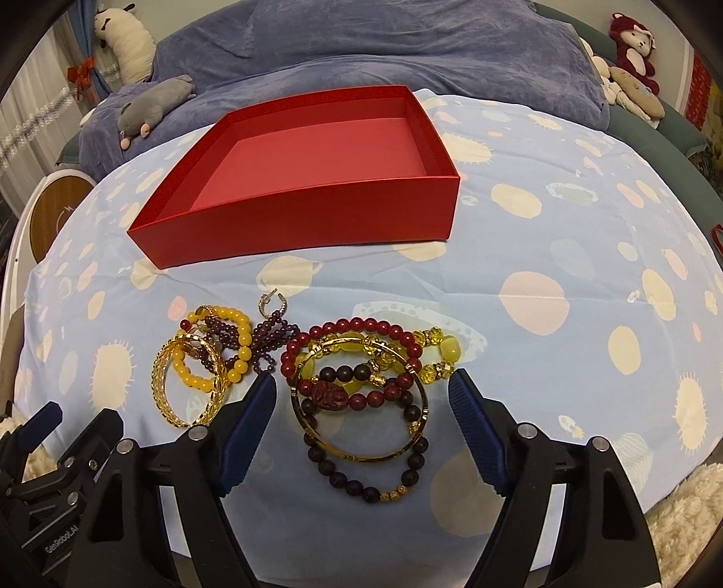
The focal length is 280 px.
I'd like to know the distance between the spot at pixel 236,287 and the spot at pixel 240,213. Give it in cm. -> About 5.0 centimeters.
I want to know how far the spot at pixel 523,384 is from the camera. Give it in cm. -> Close to 12.4 centimeters.
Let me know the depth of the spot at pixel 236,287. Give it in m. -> Depth: 0.174 meters.
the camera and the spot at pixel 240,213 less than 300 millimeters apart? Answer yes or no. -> yes
